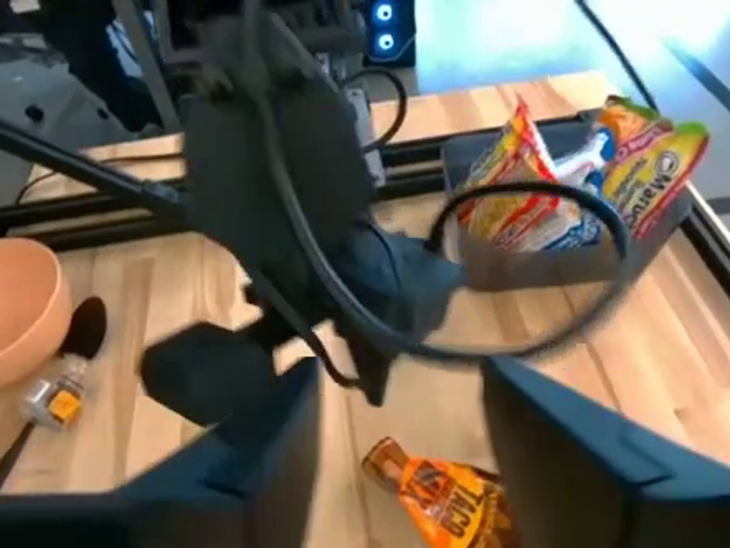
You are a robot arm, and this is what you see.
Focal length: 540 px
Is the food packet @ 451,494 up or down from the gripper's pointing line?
down

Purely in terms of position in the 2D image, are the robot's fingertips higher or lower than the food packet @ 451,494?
higher

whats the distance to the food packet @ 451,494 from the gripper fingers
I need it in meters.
0.290

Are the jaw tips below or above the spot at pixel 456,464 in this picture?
above

